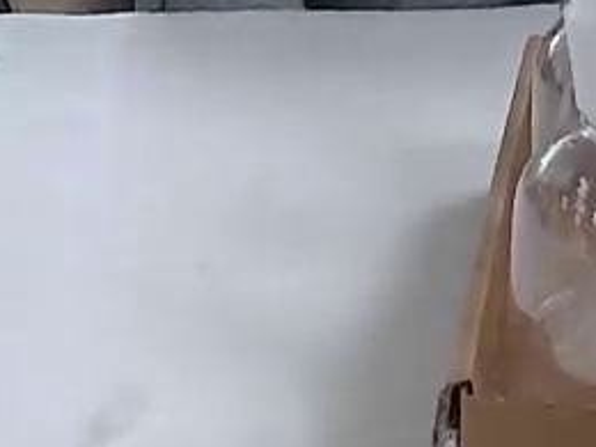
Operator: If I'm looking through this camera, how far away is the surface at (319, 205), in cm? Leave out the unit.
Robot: 41.2
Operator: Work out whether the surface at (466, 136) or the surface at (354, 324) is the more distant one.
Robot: surface at (466, 136)
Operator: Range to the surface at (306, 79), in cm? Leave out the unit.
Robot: 49.0
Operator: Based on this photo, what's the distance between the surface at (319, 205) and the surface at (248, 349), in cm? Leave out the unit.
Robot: 8.3
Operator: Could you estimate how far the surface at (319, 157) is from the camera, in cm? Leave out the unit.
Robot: 43.8
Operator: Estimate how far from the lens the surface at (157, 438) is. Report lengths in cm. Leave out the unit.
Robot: 32.4
